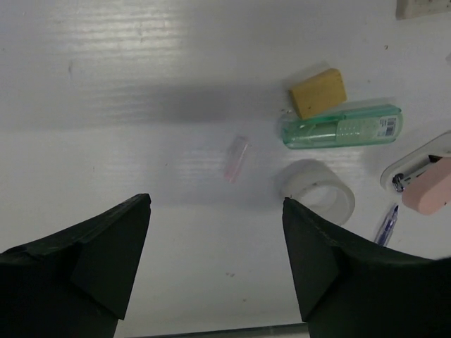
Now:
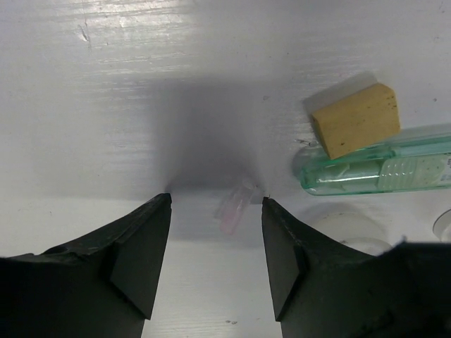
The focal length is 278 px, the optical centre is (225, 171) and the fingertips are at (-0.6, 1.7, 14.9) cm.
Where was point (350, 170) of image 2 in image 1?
[316, 129]
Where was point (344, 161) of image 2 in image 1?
[312, 122]
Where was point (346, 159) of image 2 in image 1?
[313, 121]
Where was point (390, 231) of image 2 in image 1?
[349, 182]
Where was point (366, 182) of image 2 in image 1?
[327, 139]
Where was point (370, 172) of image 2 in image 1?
[330, 130]
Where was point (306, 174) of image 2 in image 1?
[286, 134]
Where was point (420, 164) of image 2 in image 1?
[362, 124]
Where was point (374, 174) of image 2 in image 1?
[332, 133]
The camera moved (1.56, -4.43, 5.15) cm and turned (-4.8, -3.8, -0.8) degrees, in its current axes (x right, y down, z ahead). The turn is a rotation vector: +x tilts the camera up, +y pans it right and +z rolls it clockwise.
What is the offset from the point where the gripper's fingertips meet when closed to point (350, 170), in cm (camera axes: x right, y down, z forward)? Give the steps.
Same point in image 1: (316, 129)
Lens distortion: small
Without the rotation = (316, 129) rotated by (4.8, 3.8, 0.8) degrees = (339, 105)
Shift in y = 105 - 170 = -65 px
Pixels from centre = 105 - 171 = -66 px
Depth = (focal length * move down - pixels from centre * move ahead) / shift = (278 * (-4.43) - (-66) * 5.15) / (-65) = (-1231.54 - (-339.9)) / (-65) = -891.64 / (-65) = 13.7 cm
Right of the camera = (x - centre x) * depth / focal length = (350 - 225) * 13.7 / 278 = 6.2 cm
Down from the camera = (y - centre y) * depth / focal length = (170 - 171) * 13.7 / 278 = 0.0 cm
From the fingertips = (right, down, depth) - fingertips = (6.2, 0.0, 13.7) - (-0.6, 1.7, 14.9) = (6.8, -1.7, -1.2) cm
Between the fingers? no
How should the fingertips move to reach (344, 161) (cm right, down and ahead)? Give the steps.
Same point in image 1: (312, 122)
Lens distortion: small
Without the rotation = (312, 122) rotated by (4.8, 3.8, 0.8) degrees = (335, 97)
Shift in y = 97 - 161 = -64 px
Pixels from centre = 97 - 171 = -74 px
Depth = (focal length * move down - pixels from centre * move ahead) / shift = (278 * (-4.43) - (-74) * 5.15) / (-64) = (-1231.54 - (-381.1)) / (-64) = -850.44 / (-64) = 13.3 cm
Right of the camera = (x - centre x) * depth / focal length = (344 - 225) * 13.3 / 278 = 5.7 cm
Down from the camera = (y - centre y) * depth / focal length = (161 - 171) * 13.3 / 278 = -0.5 cm
From the fingertips = (right, down, depth) - fingertips = (5.7, -0.5, 13.3) - (-0.6, 1.7, 14.9) = (6.3, -2.2, -1.6) cm
Between the fingers? no
